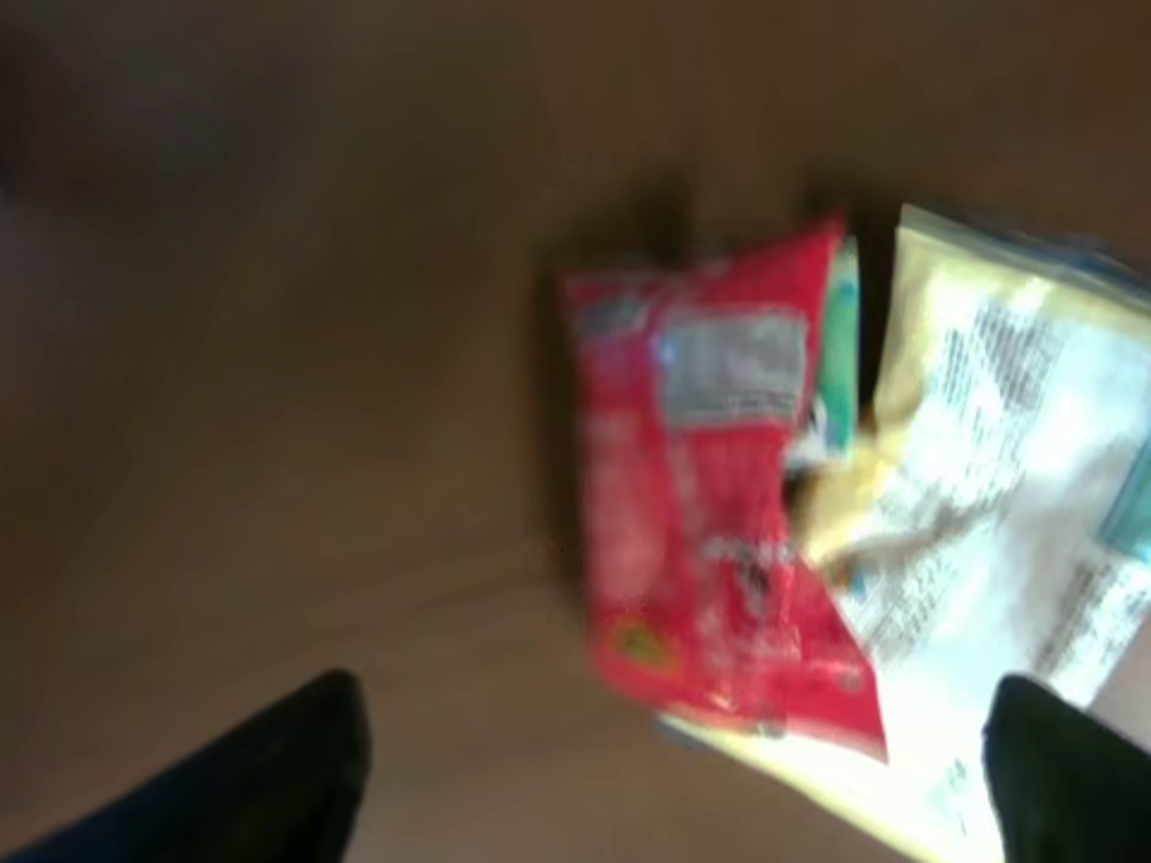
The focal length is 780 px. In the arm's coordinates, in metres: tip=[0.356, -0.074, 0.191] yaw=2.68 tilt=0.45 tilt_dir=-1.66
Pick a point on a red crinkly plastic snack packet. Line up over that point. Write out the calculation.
Red crinkly plastic snack packet: pixel (720, 638)
Spot straight below the gripper: (749, 555)
Offset right in the picture: about -0.010 m
Offset up in the picture: about -0.027 m
Picture right, in the arm's axes = (cos(yaw), sin(yaw)) = (cos(2.68), sin(2.68)) = (-0.895, 0.445)
Picture up, in the arm's axes = (-sin(yaw), cos(yaw)) = (-0.445, -0.895)
Move = offset right * picture right + offset up * picture up = -0.010 * (-0.895, 0.445) + (-0.027) * (-0.445, -0.895) = (0.021, 0.020) m
Goal = tip + move = (0.356, -0.074) + (0.021, 0.020) = (0.377, -0.054) m
Distance to move = sqrt(0.021^2 + 0.020^2) = 0.029 m
Lined up before the move (within 0.02 m)? 0.029 >= 0.02, so no
